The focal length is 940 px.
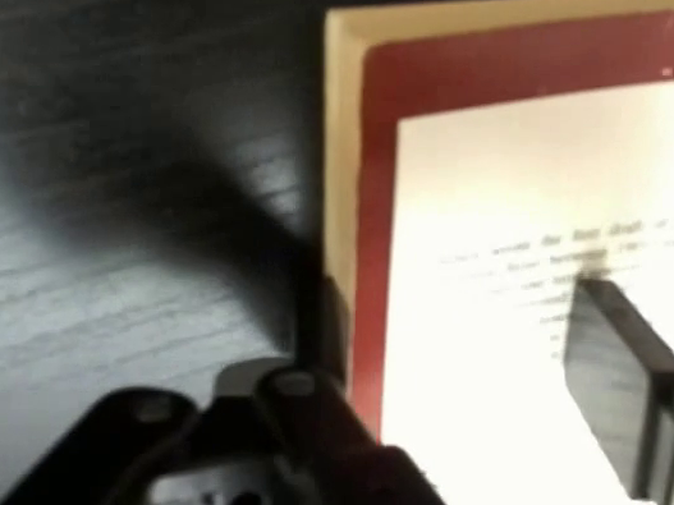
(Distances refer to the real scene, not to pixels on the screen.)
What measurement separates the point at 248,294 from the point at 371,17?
0.054 meters

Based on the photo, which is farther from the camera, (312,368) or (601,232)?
(601,232)

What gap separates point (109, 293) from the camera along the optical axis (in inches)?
6.25

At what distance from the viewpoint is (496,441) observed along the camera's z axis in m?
0.181

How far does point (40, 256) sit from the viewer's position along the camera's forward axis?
0.152m

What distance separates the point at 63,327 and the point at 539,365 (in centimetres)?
8.6

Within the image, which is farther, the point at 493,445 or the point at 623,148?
the point at 493,445

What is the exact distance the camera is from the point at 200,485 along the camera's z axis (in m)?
0.114

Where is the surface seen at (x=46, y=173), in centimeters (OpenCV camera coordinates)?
(-4.6, -1.3, 14.5)

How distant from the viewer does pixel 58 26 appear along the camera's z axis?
0.136 metres

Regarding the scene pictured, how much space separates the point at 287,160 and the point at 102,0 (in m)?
0.040

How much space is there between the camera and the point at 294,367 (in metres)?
0.128

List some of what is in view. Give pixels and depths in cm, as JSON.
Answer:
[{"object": "small rectangular book", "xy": [643, 164], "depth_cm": 15.7}]

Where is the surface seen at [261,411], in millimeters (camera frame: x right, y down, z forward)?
(-10, 21, 121)

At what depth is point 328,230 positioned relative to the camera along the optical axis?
16.4 centimetres

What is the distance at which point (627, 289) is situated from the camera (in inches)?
6.72

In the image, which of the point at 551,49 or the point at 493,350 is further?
the point at 493,350

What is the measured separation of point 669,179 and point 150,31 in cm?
8.9
